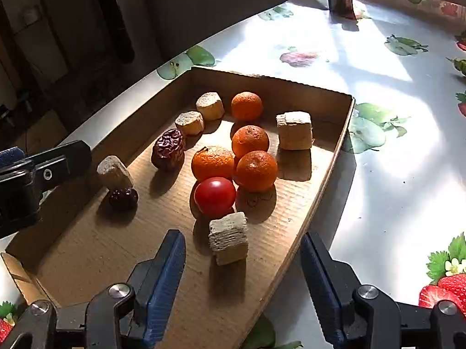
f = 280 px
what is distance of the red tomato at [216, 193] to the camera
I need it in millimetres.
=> 205 millimetres
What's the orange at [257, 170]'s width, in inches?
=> 1.2 inches
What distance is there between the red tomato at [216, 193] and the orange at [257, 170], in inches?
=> 1.4 inches
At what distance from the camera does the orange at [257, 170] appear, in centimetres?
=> 21.6 centimetres
